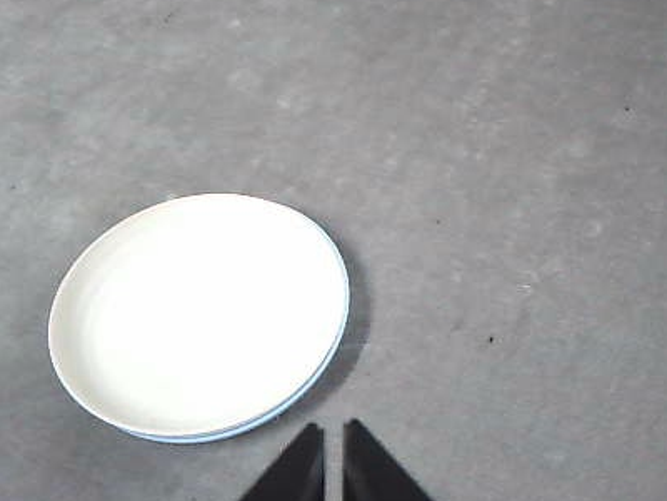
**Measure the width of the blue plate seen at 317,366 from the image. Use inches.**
9 inches.

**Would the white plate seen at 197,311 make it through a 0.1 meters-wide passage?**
Nope.

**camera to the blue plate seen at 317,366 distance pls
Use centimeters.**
49 centimeters.

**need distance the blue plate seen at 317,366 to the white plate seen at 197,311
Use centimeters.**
11 centimeters.

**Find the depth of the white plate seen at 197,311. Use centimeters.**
54 centimeters.

